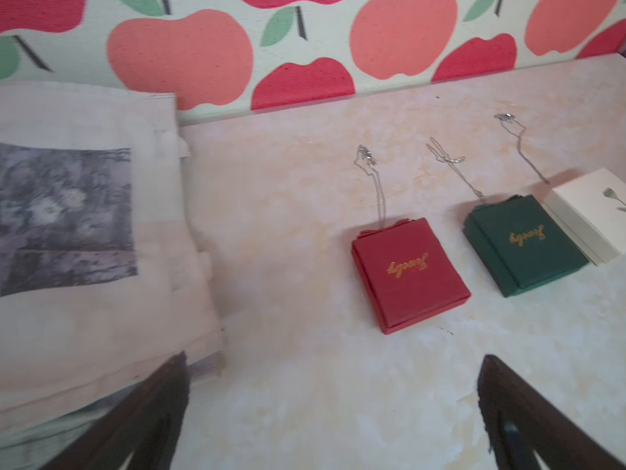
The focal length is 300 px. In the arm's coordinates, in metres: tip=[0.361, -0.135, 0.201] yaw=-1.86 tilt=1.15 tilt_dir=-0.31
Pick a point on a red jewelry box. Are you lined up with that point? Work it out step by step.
Red jewelry box: at (410, 277)
Where the gripper would land, going straight down: (328, 420)
Error right in the picture ≈ 0.075 m
Error up in the picture ≈ 0.101 m
Picture right, in the arm's axes = (cos(yaw), sin(yaw)) = (cos(-1.86), sin(-1.86)) = (-0.285, -0.958)
Picture up, in the arm's axes = (-sin(yaw), cos(yaw)) = (0.958, -0.285)
Move = error right * picture right + error up * picture up = 0.075 * (-0.285, -0.958) + 0.101 * (0.958, -0.285) = (0.075, -0.101) m
New position = tip + move = (0.361, -0.135) + (0.075, -0.101) = (0.436, -0.236) m
Length of the move = sqrt(0.075^2 + (-0.101)^2) = 0.126 m
Lined up (within 0.02 m)? 0.126 >= 0.02, so no
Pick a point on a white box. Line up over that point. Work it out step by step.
White box: at (607, 218)
Where the gripper would land, going straight down: (328, 420)
Error right in the picture ≈ 0.302 m
Error up in the picture ≈ 0.165 m
Picture right, in the arm's axes = (cos(yaw), sin(yaw)) = (cos(-1.86), sin(-1.86)) = (-0.285, -0.958)
Picture up, in the arm's axes = (-sin(yaw), cos(yaw)) = (0.958, -0.285)
Move = error right * picture right + error up * picture up = 0.302 * (-0.285, -0.958) + 0.165 * (0.958, -0.285) = (0.072, -0.336) m
New position = tip + move = (0.361, -0.135) + (0.072, -0.336) = (0.433, -0.471) m
Length of the move = sqrt(0.072^2 + (-0.336)^2) = 0.344 m
Lined up before the move (within 0.02 m)? 0.344 >= 0.02, so no
